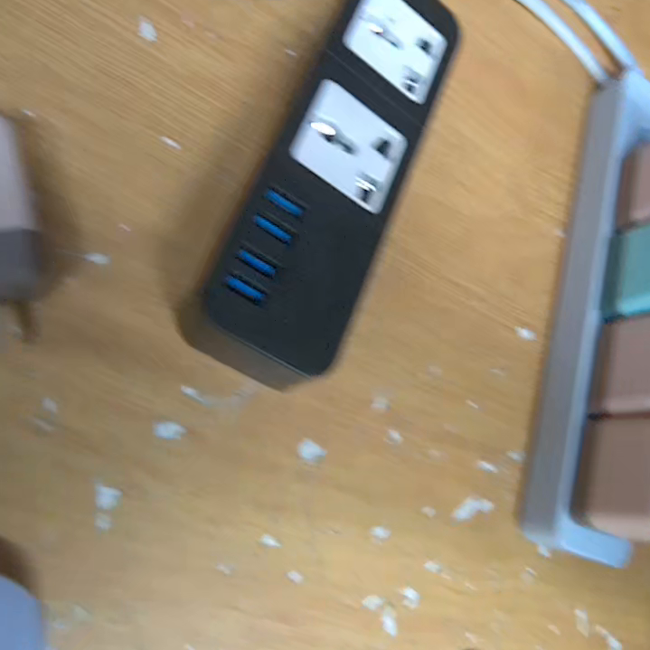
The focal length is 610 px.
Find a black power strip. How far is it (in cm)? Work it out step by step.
Position in the image: (271, 306)
Edges: (276, 143), (395, 204)
Apparent size = sqrt((395 - 276)**2 + (204 - 143)**2) = 134 px
Real size ~ 4.6 cm
Distance = focal length * real size / apparent size = 610 * 4.6 / 134 = 20.9 cm
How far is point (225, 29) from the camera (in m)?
0.229
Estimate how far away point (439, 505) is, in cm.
24.9
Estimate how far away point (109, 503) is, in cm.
18.7
